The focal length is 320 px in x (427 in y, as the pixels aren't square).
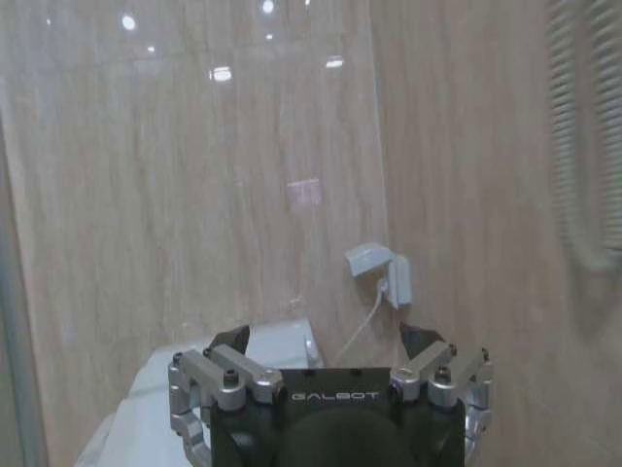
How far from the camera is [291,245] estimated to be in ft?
3.10

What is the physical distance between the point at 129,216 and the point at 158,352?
317mm

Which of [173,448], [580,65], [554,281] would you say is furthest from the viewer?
[173,448]

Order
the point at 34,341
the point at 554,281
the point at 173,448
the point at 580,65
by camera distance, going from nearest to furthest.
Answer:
the point at 580,65 < the point at 554,281 < the point at 173,448 < the point at 34,341

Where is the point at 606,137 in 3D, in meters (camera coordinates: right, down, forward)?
(0.251, -0.063, 0.265)

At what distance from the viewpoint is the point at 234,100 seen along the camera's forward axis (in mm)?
924

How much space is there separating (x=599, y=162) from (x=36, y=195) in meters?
1.19

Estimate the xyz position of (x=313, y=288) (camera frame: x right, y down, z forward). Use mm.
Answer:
(2, 117, 954)

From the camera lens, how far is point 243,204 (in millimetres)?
931

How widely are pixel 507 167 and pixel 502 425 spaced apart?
11.75 inches

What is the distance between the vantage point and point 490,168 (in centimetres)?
45.6

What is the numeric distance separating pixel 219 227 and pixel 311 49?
482 millimetres

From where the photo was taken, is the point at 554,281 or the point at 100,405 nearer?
the point at 554,281

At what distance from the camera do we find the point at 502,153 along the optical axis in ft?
1.40

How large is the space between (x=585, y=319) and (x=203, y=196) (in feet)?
2.84

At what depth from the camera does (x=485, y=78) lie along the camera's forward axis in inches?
17.67

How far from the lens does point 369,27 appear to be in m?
0.94

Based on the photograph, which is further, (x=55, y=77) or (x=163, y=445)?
(x=55, y=77)

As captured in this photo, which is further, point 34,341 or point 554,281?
point 34,341

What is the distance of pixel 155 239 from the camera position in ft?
2.98

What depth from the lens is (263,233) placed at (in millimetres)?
938

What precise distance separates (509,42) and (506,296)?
255 mm

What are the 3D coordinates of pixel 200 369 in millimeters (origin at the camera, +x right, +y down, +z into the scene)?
(-49, 43, 136)
